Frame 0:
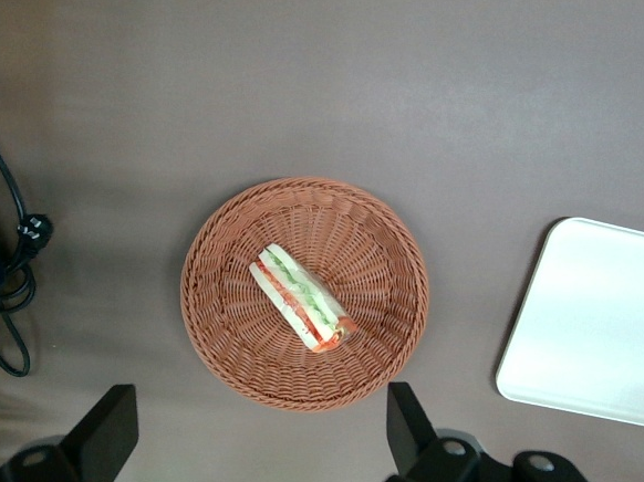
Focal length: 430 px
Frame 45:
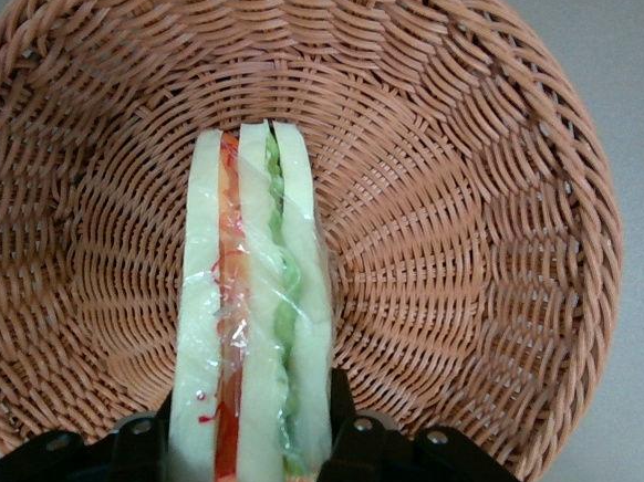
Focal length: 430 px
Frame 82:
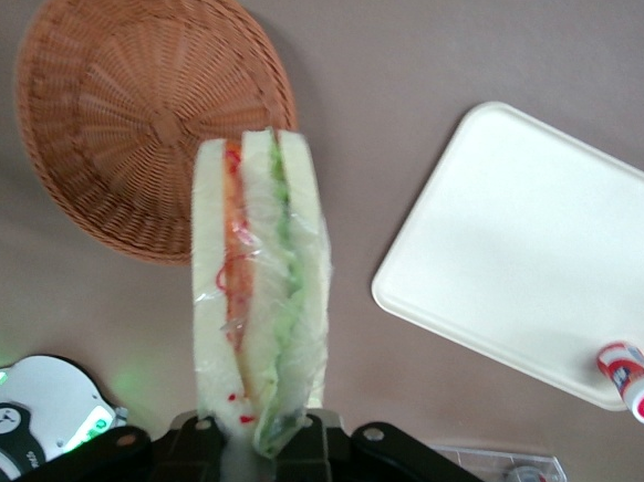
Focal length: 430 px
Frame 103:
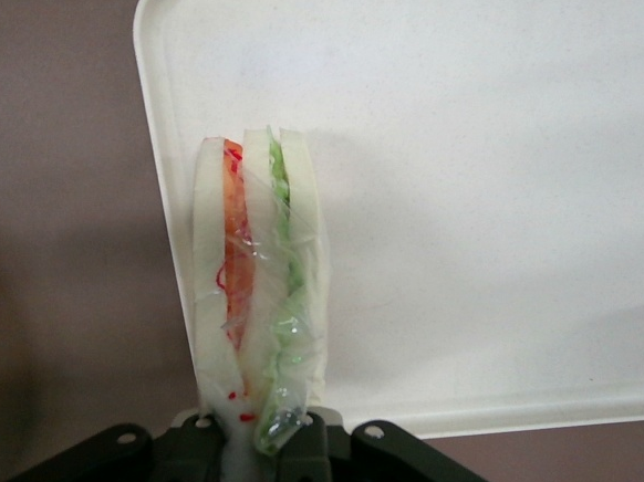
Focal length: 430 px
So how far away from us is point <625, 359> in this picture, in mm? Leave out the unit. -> 263
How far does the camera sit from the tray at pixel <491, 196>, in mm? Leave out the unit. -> 235
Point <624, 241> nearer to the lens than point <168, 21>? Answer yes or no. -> no
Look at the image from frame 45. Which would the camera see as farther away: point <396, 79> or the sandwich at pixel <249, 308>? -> point <396, 79>
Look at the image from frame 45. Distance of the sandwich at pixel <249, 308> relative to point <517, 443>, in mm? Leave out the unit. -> 141
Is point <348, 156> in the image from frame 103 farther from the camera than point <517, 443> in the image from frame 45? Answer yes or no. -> yes
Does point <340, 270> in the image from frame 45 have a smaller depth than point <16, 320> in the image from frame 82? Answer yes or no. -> yes
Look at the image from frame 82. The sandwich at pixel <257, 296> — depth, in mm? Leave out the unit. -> 143
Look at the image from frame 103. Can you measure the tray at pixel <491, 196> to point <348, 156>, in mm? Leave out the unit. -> 82
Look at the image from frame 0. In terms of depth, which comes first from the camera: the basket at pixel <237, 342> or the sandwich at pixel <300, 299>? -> sandwich
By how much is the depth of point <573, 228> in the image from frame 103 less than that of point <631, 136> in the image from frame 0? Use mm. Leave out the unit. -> 284
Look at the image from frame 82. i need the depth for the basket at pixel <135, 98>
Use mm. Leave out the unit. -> 463
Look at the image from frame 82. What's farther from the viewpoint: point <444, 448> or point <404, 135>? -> point <444, 448>
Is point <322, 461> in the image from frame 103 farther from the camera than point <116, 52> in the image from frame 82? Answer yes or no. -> no
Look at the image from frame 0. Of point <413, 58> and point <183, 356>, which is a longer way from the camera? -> point <183, 356>
